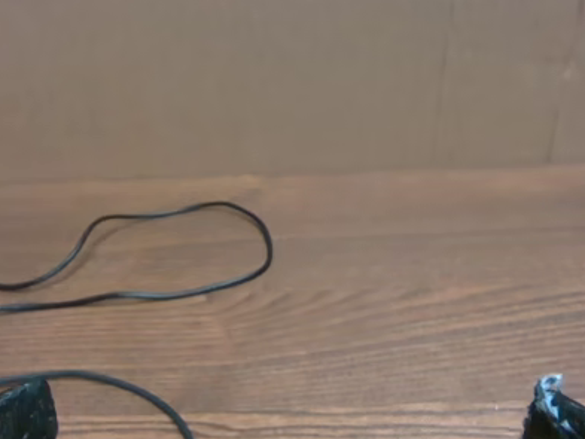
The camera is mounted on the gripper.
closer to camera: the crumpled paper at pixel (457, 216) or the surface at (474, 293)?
I can't tell, because I don't see any crumpled paper.
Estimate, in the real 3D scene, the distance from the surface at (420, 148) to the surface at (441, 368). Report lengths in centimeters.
That's roughly 35.6 cm.
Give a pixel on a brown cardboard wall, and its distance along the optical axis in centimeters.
(310, 60), 56.7 cm
